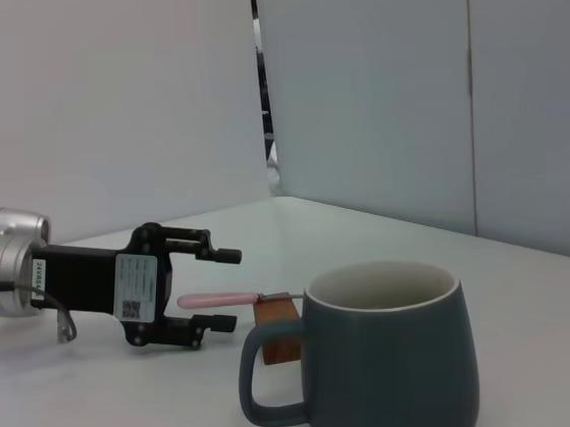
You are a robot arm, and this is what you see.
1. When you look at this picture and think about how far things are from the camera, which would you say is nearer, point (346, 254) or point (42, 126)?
point (346, 254)
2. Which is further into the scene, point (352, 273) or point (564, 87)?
point (564, 87)
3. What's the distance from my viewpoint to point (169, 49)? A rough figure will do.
90 cm
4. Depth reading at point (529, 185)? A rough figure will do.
63 cm
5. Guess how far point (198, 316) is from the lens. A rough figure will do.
48 cm
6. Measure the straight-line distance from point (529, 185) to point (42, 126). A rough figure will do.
61 cm
